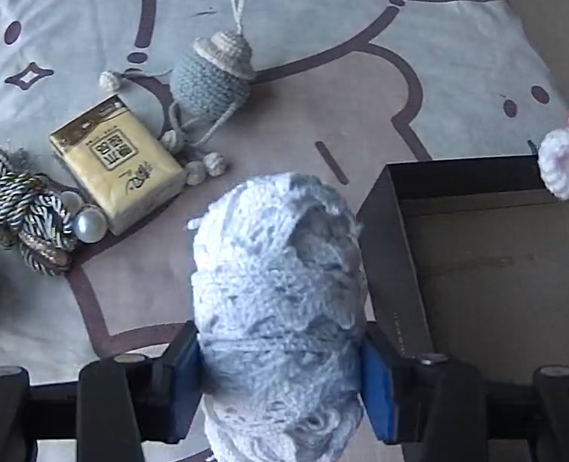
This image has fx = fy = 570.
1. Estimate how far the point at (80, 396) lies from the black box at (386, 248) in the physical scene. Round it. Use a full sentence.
A straight line from the black box at (386, 248) to the point at (80, 396) would be 24 cm long.
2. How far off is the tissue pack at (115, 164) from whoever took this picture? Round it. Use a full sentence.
The tissue pack at (115, 164) sits 33 cm from the camera.
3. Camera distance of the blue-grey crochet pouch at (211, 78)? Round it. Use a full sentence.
From the viewpoint of this photo, the blue-grey crochet pouch at (211, 78) is 34 cm away.
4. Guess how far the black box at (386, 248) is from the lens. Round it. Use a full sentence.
The black box at (386, 248) has a depth from the camera of 31 cm.
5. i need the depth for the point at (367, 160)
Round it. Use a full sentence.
The point at (367, 160) lies at roughly 38 cm from the camera.
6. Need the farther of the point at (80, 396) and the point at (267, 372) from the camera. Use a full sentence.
Looking at the point at (80, 396) and the point at (267, 372), the one further back is the point at (267, 372).
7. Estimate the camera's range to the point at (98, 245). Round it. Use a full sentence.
In this image, the depth of the point at (98, 245) is roughly 33 cm.
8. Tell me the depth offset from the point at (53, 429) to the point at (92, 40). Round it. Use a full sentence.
The additional distance from the camera to the point at (92, 40), beyond the point at (53, 429), is 31 cm.
